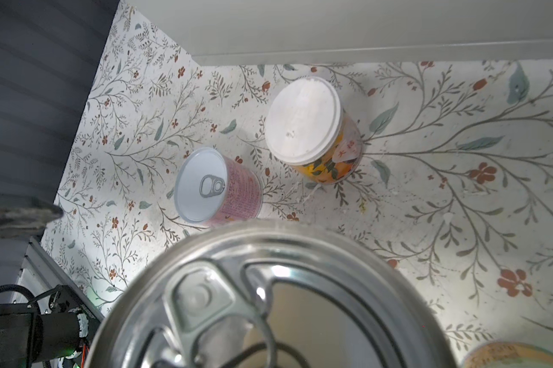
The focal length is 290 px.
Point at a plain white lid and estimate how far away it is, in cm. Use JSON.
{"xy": [303, 120], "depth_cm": 22.3}
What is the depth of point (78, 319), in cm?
44.5
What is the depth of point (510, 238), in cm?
20.2
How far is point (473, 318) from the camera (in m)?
0.206
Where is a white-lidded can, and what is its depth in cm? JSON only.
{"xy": [217, 190], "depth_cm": 27.8}
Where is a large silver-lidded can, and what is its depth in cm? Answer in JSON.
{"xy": [272, 359], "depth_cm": 6.5}
